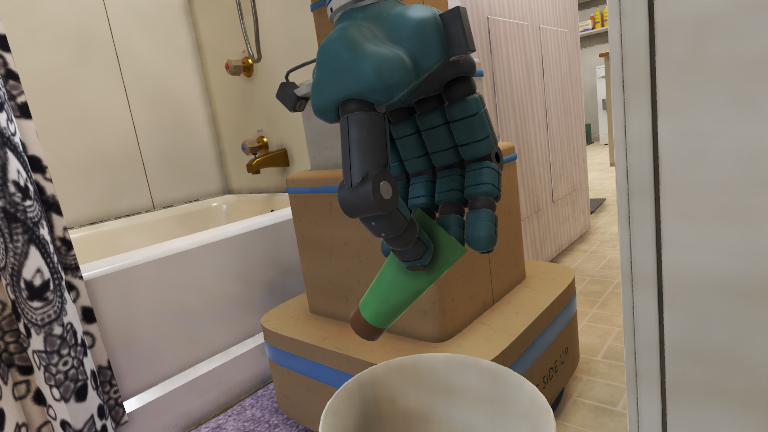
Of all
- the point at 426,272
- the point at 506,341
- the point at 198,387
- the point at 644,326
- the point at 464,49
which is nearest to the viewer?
the point at 644,326

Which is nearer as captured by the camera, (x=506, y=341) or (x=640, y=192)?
(x=640, y=192)

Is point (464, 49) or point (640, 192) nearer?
point (640, 192)

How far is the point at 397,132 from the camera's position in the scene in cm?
40.1

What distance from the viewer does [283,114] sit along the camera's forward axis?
4.862 ft

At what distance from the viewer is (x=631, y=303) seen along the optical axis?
0.802 feet

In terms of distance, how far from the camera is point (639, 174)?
22.7 cm

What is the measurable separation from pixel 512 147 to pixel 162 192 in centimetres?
128.3

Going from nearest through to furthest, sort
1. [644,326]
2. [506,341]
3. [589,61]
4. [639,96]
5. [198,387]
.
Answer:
[639,96]
[644,326]
[506,341]
[198,387]
[589,61]

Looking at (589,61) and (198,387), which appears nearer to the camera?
(198,387)

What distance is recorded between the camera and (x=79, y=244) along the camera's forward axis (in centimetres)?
136.7

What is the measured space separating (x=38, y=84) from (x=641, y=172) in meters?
1.646

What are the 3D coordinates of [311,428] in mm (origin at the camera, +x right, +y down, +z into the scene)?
(-131, 385, 827)

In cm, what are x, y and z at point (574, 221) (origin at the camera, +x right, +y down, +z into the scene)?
(72.2, 2.1, 172.9)

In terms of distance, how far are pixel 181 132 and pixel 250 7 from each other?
0.522 metres

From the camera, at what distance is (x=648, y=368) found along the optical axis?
0.808 ft

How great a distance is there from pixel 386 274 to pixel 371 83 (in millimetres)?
161

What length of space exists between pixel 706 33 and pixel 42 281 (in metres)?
0.811

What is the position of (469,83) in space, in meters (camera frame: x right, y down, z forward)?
(0.067, -0.104, 0.357)

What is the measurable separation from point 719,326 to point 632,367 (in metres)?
0.051

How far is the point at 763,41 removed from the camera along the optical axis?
7.28 inches

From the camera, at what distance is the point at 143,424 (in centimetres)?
84.0

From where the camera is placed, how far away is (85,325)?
0.759m
